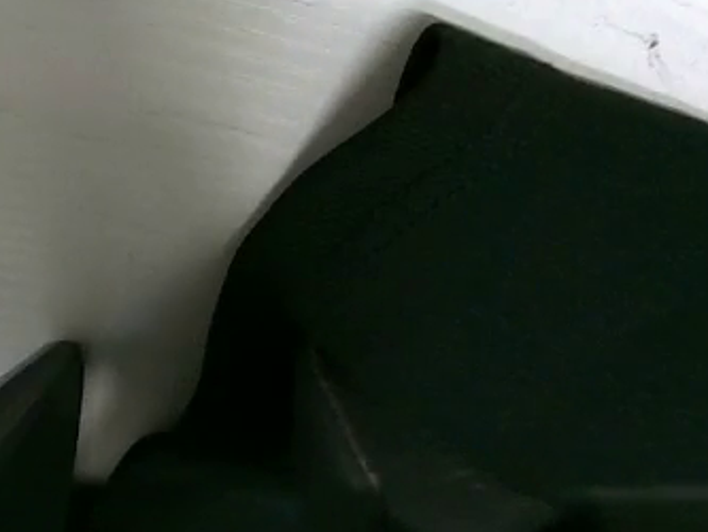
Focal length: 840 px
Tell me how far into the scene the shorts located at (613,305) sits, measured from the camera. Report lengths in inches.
around 6.5 in
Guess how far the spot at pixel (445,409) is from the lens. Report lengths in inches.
around 6.6 in
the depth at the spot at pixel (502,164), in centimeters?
around 13.9 cm
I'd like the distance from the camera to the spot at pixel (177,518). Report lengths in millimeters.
around 163 mm
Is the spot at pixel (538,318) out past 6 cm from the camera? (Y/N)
Y
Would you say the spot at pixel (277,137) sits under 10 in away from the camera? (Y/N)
Y
